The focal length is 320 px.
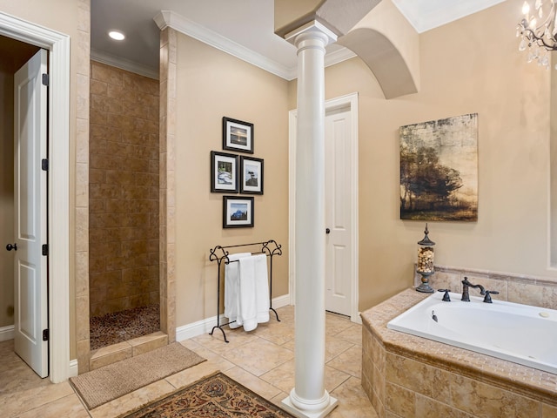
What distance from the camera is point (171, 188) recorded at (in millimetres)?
2861

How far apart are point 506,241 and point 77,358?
10.9ft

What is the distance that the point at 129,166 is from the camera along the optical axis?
367cm

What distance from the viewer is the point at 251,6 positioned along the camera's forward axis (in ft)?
8.89

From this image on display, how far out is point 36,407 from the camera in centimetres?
195

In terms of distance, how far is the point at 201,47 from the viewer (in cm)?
311

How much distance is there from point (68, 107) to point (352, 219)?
8.81 feet

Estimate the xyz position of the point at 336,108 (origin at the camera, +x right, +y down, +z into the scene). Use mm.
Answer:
(659, -1145, 3682)

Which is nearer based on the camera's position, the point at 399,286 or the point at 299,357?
the point at 299,357

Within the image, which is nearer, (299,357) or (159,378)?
(299,357)

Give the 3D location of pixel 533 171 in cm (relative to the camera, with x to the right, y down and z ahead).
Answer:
(191, -28, 241)

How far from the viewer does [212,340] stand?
297 centimetres

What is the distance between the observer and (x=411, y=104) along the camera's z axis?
3.04 m

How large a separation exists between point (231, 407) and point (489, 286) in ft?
7.10

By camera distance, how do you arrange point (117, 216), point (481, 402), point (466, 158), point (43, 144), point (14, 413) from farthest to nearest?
point (117, 216)
point (466, 158)
point (43, 144)
point (14, 413)
point (481, 402)

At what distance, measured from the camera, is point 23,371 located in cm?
236

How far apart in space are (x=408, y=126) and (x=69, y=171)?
2.84m

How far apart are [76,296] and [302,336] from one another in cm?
163

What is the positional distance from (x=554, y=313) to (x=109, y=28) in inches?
166

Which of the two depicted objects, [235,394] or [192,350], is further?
[192,350]

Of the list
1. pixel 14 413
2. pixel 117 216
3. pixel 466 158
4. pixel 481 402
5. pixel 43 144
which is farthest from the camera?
pixel 117 216

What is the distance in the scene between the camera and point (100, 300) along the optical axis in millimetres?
3443

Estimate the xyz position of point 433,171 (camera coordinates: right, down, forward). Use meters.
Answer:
(1.38, -0.33, 2.88)
